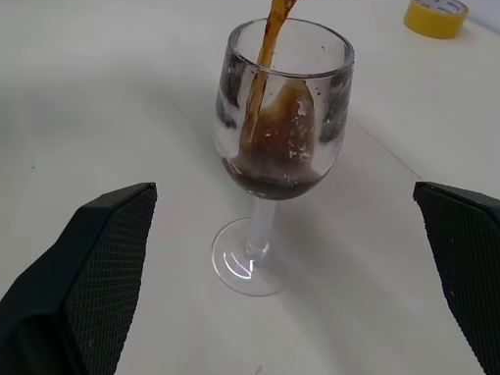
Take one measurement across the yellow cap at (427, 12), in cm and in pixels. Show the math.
Actual size ≈ 8.3 cm
Endpoints: (409, 5), (461, 25)
Size in pixels = √((461 - 409)² + (25 - 5)²) = 56 px
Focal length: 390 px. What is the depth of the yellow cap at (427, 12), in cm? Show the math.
Depth = focal length × actual size / size in pixels = 390 × 8.3 / 56 = 57.8 cm
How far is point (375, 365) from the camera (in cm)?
24.1
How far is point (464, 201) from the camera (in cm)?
8.2
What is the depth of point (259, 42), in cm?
20.5
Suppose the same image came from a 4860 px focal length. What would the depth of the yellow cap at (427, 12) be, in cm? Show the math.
Depth = focal length × actual size / size in pixels = 4860 × 8.3 / 56 = 720.3 cm
